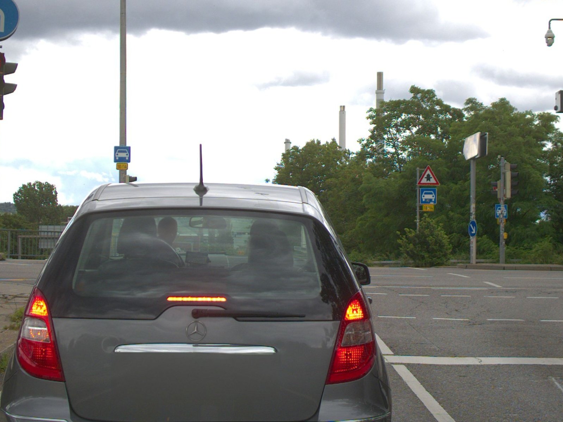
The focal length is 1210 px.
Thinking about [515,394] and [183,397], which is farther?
[515,394]

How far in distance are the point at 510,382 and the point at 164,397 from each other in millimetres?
5723

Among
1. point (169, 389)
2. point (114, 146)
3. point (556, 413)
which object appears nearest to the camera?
point (169, 389)

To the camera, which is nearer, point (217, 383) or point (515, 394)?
point (217, 383)

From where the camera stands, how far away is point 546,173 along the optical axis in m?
53.1

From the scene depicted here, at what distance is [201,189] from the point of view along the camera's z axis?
6177 mm

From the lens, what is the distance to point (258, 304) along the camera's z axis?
5524mm

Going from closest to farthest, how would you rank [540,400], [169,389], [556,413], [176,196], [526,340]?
[169,389] < [176,196] < [556,413] < [540,400] < [526,340]

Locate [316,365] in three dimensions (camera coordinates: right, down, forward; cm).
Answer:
(15, 65, 508)

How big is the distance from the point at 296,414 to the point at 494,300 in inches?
566

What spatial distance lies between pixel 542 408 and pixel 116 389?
473 centimetres

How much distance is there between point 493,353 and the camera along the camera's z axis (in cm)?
1208

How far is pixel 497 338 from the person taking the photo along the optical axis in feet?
44.3

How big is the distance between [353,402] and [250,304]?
0.66 metres

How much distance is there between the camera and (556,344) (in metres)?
13.1

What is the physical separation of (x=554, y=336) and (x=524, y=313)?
3032 millimetres

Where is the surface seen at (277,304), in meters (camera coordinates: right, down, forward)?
(-0.02, 0.41, 5.39)

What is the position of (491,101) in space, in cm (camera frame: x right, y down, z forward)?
(1062, -553, 6110)

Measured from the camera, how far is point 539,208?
52.9m

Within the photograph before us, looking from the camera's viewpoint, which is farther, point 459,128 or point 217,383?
point 459,128

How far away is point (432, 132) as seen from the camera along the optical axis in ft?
237

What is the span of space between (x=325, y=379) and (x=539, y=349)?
25.4 ft

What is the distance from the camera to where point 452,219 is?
55455 mm
